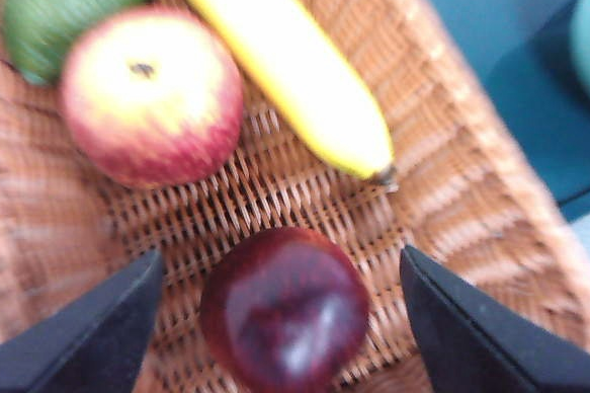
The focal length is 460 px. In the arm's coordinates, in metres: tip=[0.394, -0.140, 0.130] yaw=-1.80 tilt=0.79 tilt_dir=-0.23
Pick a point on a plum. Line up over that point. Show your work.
Plum: pixel (285, 306)
Spot straight below the gripper: (286, 280)
Gap right in the image: about -0.001 m
Gap up in the image: about -0.008 m
Image right, in the arm's axes = (cos(yaw), sin(yaw)) = (cos(-1.80), sin(-1.80)) = (-0.227, -0.974)
Image up, in the arm's axes = (-sin(yaw), cos(yaw)) = (0.974, -0.227)
Move = gap right * image right + gap up * image up = -0.001 * (-0.227, -0.974) + (-0.008) * (0.974, -0.227) = (-0.008, 0.003) m
Goal = tip + move = (0.394, -0.140) + (-0.008, 0.003) = (0.386, -0.137) m
Length of the move = sqrt((-0.008)^2 + 0.003^2) = 0.009 m
Already lined up (within 0.02 m)? 0.009 < 0.02, so yes
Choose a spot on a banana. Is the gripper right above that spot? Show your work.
Banana: pixel (260, 32)
Spot straight below the gripper: (286, 280)
Gap right in the image: about -0.011 m
Gap up in the image: about 0.108 m
Image right, in the arm's axes = (cos(yaw), sin(yaw)) = (cos(-1.80), sin(-1.80)) = (-0.227, -0.974)
Image up, in the arm's axes = (-sin(yaw), cos(yaw)) = (0.974, -0.227)
Move = gap right * image right + gap up * image up = -0.011 * (-0.227, -0.974) + 0.108 * (0.974, -0.227) = (0.108, -0.014) m
Goal = tip + move = (0.394, -0.140) + (0.108, -0.014) = (0.502, -0.154) m
Length of the move = sqrt(0.108^2 + (-0.014)^2) = 0.109 m
Lined up (within 0.02 m)? 0.109 >= 0.02, so no
